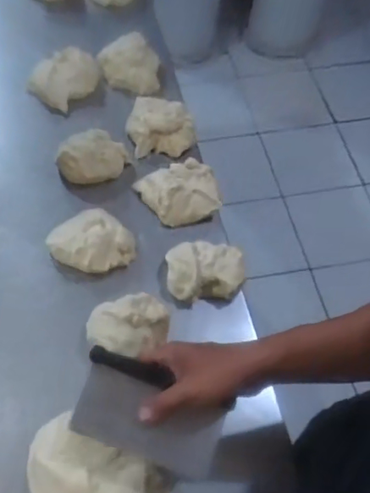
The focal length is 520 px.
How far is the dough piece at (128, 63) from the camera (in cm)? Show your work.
Endpoints: (96, 60), (160, 60)
True size ≈ 11.0 cm
Size in pixels = 160 − 96 = 64 px
Depth = focal length × true size / size in pixels = 520 × 11.0 / 64 = 89.4 cm
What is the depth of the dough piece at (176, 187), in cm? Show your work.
Endpoints: (141, 200), (212, 171)
True size ≈ 11.5 cm
Size in pixels = √((212 − 141)² + (200 − 171)²) = 77 px
Depth = focal length × true size / size in pixels = 520 × 11.5 / 77 = 77.7 cm
